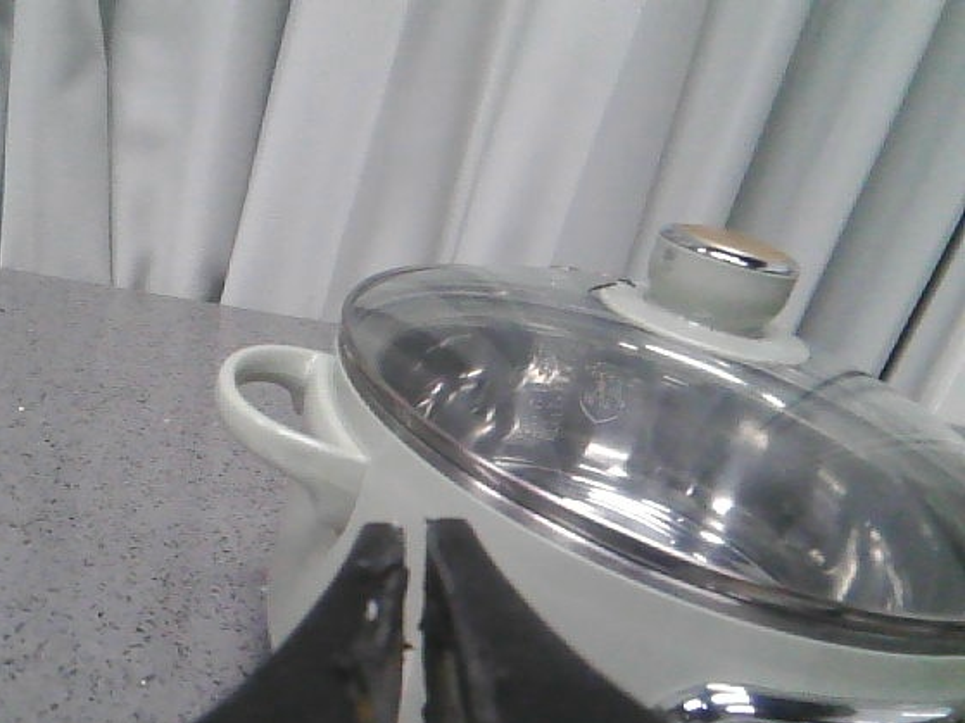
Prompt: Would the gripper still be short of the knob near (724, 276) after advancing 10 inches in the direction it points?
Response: No.

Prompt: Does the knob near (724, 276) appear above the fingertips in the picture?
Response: Yes.

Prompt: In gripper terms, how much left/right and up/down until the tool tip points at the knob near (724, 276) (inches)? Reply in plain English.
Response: Needs 3.9 inches right and 0.3 inches up to point at the knob near (724, 276).

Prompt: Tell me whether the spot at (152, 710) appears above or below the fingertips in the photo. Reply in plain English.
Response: In the photo, the spot at (152, 710) is below the fingertips.

